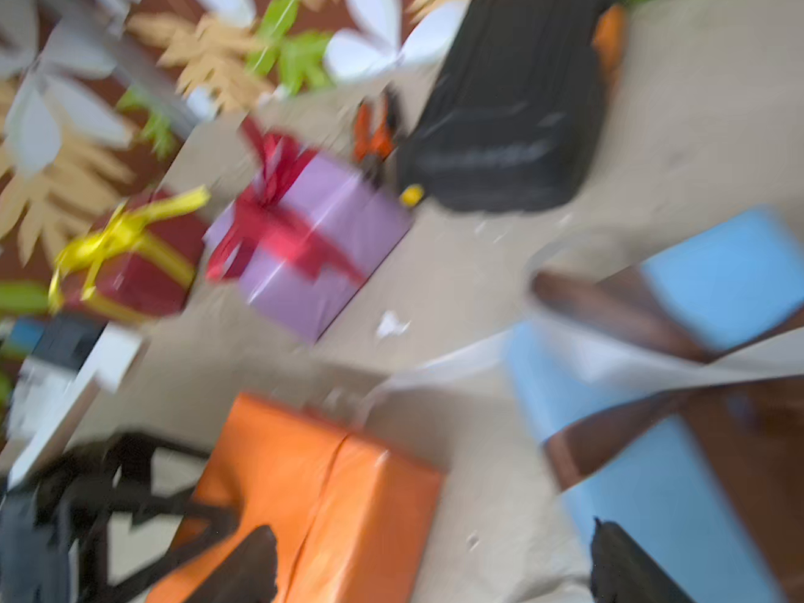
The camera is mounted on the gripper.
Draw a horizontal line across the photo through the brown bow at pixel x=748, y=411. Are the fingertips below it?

yes

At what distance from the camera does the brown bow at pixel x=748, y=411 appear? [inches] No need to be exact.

6 in

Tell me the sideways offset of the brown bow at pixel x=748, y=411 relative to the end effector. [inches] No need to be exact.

right: 5 in

